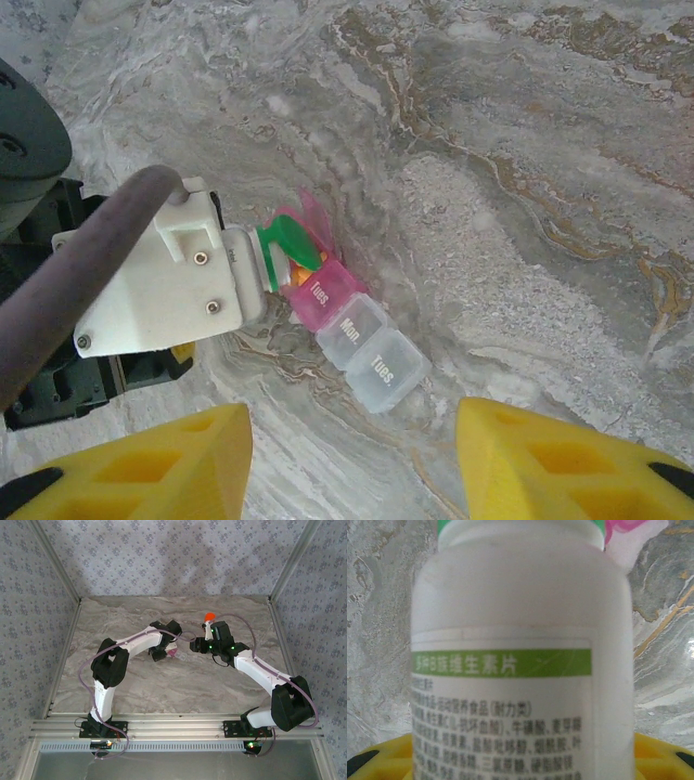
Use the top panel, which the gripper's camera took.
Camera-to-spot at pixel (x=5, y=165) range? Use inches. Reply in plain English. From where the picture was taken, the spot at pixel (x=5, y=165) is about 3.4 inches away.
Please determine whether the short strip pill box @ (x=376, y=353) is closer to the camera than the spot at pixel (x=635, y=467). no
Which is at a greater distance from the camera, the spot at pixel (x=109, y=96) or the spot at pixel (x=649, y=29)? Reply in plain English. Between the spot at pixel (x=109, y=96) and the spot at pixel (x=649, y=29), the greater distance from the camera belongs to the spot at pixel (x=109, y=96).
